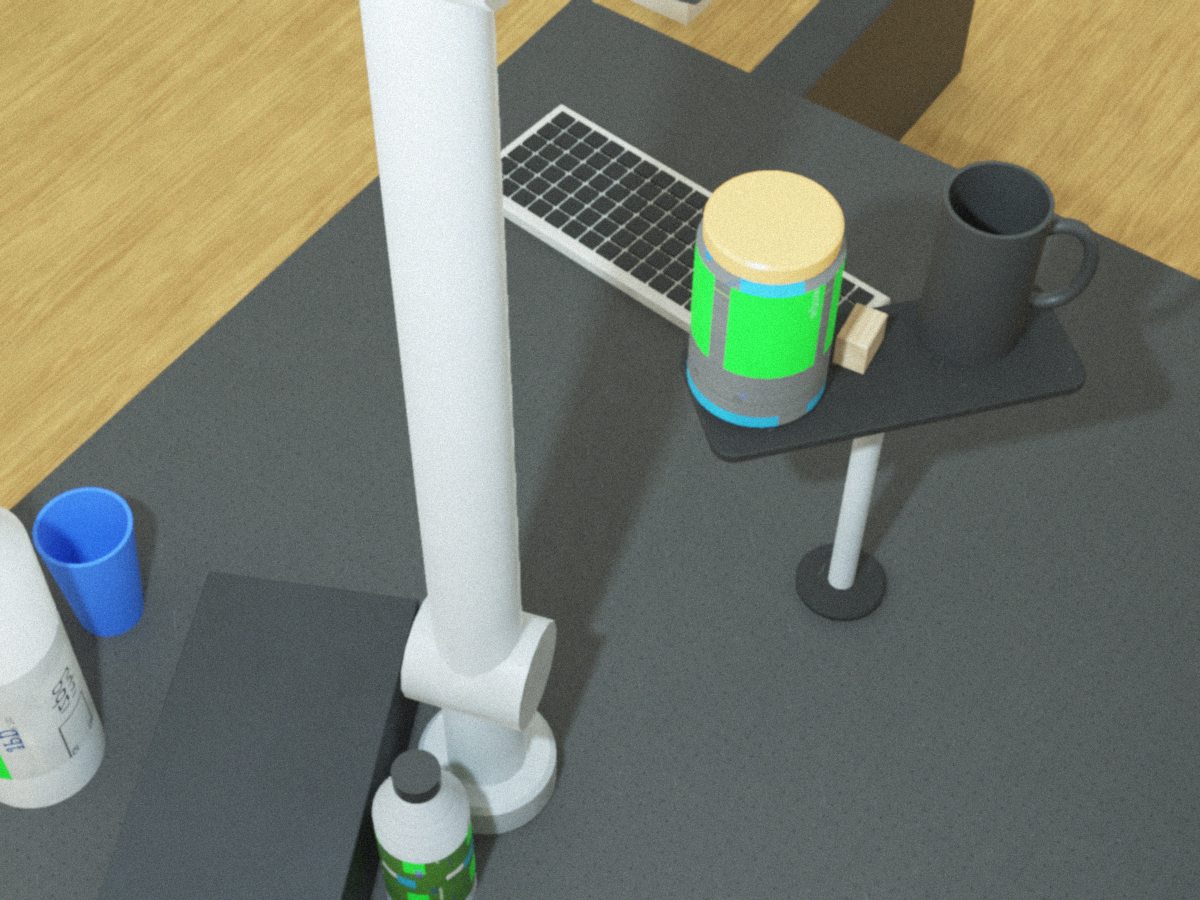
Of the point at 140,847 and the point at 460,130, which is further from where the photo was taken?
the point at 140,847

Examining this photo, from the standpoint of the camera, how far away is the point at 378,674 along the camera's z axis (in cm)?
125.7

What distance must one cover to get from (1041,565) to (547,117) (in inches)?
23.63

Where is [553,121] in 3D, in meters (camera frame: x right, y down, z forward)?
(-0.041, -0.290, 1.694)

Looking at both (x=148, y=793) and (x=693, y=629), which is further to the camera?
(x=693, y=629)

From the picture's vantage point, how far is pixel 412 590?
4.625 feet

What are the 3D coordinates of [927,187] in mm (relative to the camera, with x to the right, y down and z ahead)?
(285, -229, 1672)

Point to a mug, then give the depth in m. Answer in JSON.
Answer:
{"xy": [991, 268], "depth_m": 1.149}

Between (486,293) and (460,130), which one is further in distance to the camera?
(486,293)

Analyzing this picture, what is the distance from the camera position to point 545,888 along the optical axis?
1266 millimetres

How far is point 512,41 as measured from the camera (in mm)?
2879

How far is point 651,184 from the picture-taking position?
1647mm

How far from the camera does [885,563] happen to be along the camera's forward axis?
4.686 feet

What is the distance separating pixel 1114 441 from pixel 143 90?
1.764 m

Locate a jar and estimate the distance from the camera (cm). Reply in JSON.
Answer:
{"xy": [765, 298], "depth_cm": 108.6}

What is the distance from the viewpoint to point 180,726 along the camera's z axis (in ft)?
4.043

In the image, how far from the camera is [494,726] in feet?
3.982

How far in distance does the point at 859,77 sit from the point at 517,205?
970mm

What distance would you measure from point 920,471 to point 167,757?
2.005ft
